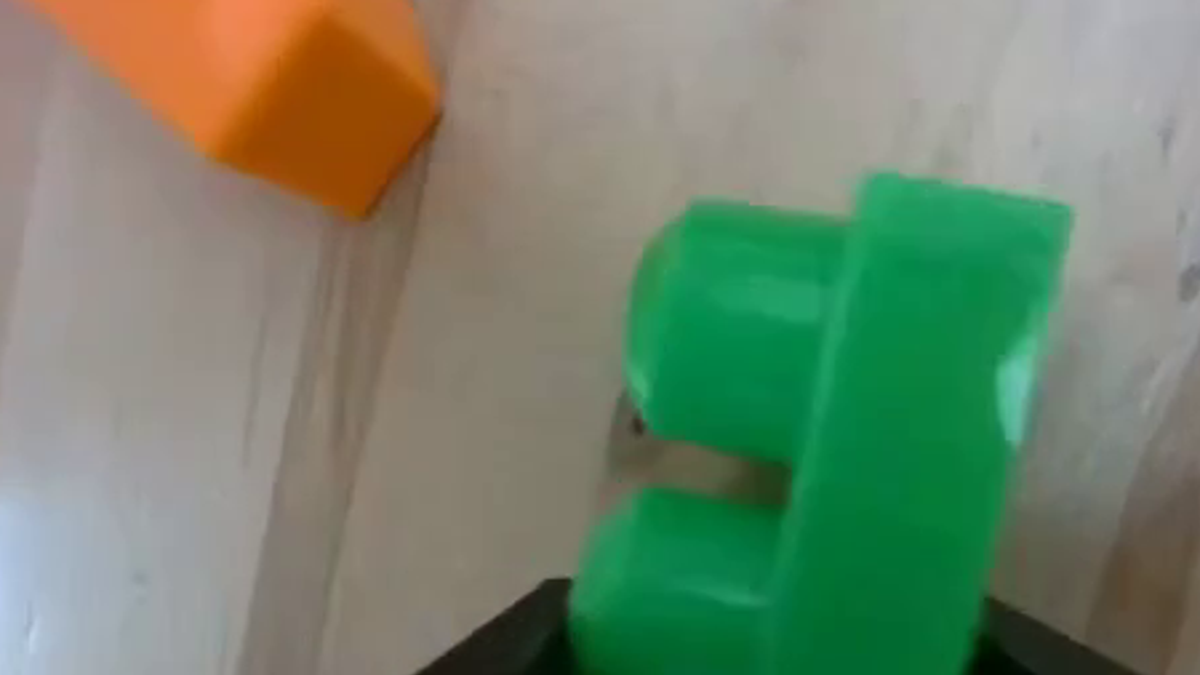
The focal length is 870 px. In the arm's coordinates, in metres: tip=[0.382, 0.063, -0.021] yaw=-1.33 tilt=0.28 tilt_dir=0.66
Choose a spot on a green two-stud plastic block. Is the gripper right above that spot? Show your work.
Green two-stud plastic block: pixel (838, 505)
Spot straight below the gripper: (751, 609)
Error right in the picture ~ 0.008 m
Error up in the picture ~ 0.020 m
Picture right, in the arm's axes = (cos(yaw), sin(yaw)) = (cos(-1.33), sin(-1.33)) = (0.238, -0.971)
Picture up, in the arm's axes = (-sin(yaw), cos(yaw)) = (0.971, 0.238)
Move = error right * picture right + error up * picture up = 0.008 * (0.238, -0.971) + 0.020 * (0.971, 0.238) = (0.021, -0.003) m
Target = tip + move = (0.382, 0.063) + (0.021, -0.003) = (0.403, 0.060) m
Length of the move = sqrt(0.021**2 + (-0.003)**2) = 0.021 m
Lined up (within 0.02 m)? 0.021 >= 0.02, so no
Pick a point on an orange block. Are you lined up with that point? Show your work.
Orange block: pixel (236, 68)
Spot straight below the gripper: (751, 609)
Error right in the picture ~ -0.048 m
Error up in the picture ~ 0.059 m
Picture right, in the arm's axes = (cos(yaw), sin(yaw)) = (cos(-1.33), sin(-1.33)) = (0.238, -0.971)
Picture up, in the arm's axes = (-sin(yaw), cos(yaw)) = (0.971, 0.238)
Move = error right * picture right + error up * picture up = -0.048 * (0.238, -0.971) + 0.059 * (0.971, 0.238) = (0.046, 0.061) m
Target = tip + move = (0.382, 0.063) + (0.046, 0.061) = (0.428, 0.124) m
Length of the move = sqrt(0.046**2 + 0.061**2) = 0.076 m
Lined up (within 0.02 m)? 0.076 >= 0.02, so no
